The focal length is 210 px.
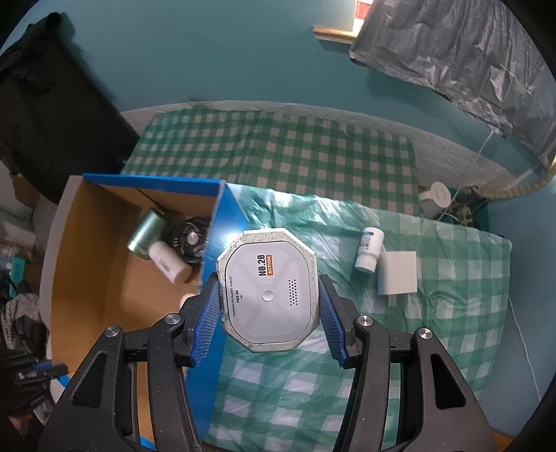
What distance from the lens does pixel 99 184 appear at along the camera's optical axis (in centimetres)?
21.8

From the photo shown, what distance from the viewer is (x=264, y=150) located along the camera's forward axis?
68.8cm

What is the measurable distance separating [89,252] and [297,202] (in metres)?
0.31

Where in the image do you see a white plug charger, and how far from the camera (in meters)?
(398, 272), 0.209 meters

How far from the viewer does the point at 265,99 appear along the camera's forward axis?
2.321 feet

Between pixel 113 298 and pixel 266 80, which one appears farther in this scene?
pixel 266 80

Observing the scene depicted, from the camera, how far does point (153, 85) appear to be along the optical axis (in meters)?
0.67

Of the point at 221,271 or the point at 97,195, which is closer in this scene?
the point at 221,271

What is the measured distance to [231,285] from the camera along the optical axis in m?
0.11

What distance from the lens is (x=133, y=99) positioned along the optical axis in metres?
0.75

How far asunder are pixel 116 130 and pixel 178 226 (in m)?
1.09

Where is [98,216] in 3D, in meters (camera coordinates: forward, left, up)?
(0.243, 0.251, 0.013)

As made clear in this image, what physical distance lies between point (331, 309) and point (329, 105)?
757mm

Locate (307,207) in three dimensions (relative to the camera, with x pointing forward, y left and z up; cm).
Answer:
(27.1, -5.0, 2.3)

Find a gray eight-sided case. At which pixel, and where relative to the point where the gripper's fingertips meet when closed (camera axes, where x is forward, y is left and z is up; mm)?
[269,288], offset (-20, 1, 3)

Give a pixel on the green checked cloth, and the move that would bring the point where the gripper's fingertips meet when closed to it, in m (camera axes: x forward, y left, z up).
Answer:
(434, 313), offset (0.077, -0.224, -0.083)

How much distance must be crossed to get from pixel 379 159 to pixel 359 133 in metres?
0.12

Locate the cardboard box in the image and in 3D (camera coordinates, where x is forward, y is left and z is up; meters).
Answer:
(104, 278), at (0.261, 0.263, -0.086)

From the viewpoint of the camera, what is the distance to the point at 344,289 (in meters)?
0.24

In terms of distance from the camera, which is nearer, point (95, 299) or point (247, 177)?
point (95, 299)

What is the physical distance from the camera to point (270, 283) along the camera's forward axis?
0.361 feet
